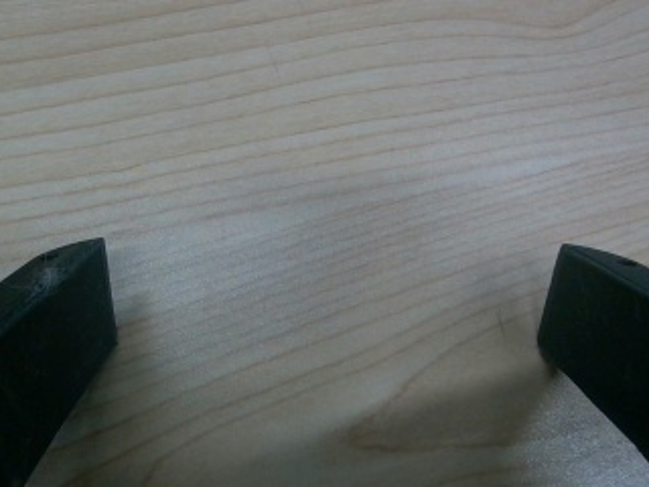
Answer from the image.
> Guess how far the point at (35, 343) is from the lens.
6.3 cm
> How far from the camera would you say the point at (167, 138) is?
12.5 cm
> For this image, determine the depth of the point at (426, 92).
13.7 cm
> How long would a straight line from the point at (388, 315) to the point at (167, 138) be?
7.9 cm
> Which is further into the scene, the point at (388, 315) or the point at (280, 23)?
The point at (280, 23)
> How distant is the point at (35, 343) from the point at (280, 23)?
12.3 cm
